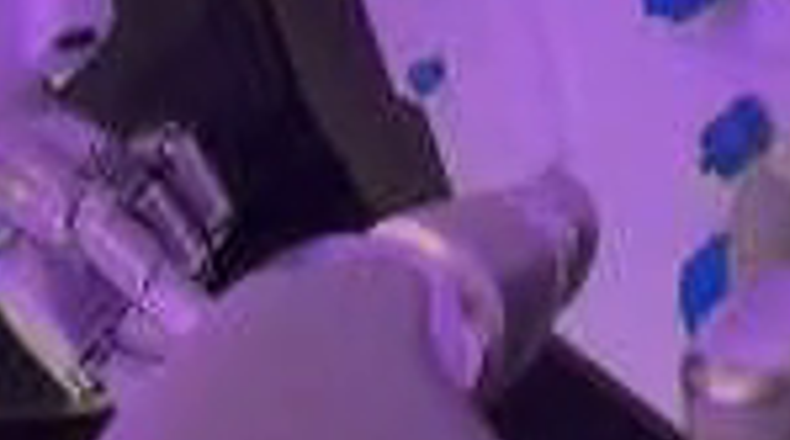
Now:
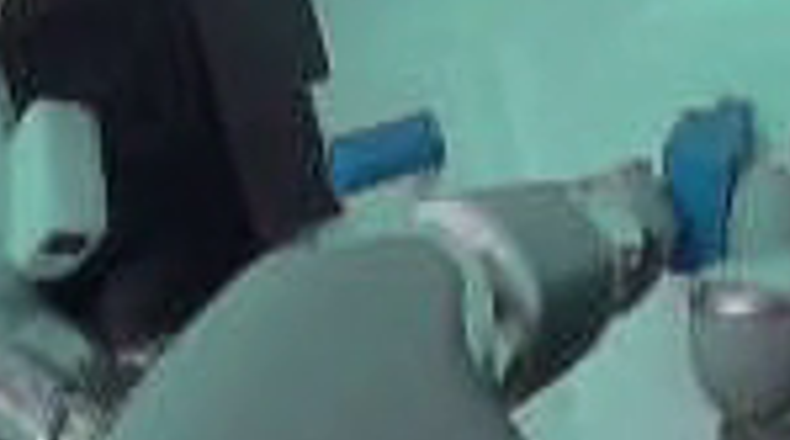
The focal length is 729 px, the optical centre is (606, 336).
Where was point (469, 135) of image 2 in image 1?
out of view
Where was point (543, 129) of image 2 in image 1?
out of view
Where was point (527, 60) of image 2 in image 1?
out of view
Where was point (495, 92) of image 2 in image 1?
out of view
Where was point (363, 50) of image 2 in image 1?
out of view
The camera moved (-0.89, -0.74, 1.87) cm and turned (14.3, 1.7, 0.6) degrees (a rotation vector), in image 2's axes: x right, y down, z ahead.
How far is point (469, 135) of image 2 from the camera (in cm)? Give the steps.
In image 1: out of view, so can't triangulate
Depth by eye ≈ 22.5 cm
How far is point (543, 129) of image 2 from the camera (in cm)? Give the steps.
In image 1: out of view, so can't triangulate
Depth by eye ≈ 19.6 cm
